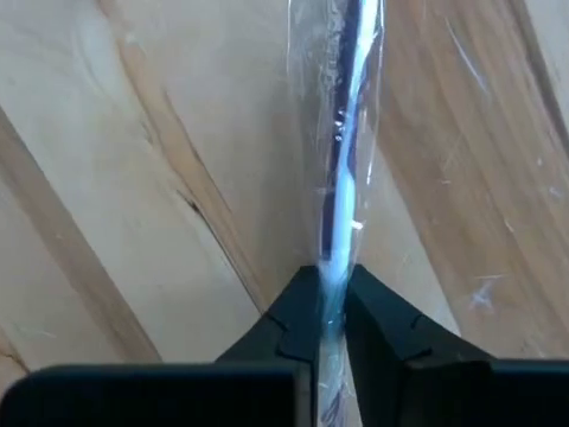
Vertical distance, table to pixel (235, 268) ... 0 millimetres
